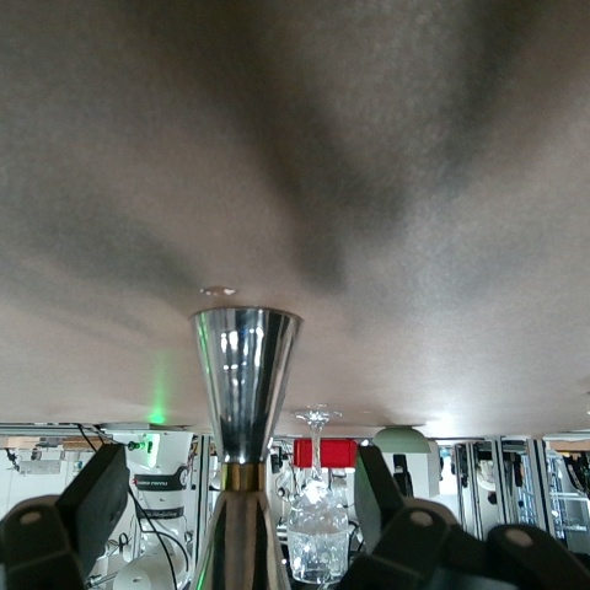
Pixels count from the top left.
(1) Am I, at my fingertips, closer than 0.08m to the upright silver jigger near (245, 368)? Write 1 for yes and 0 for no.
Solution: 1
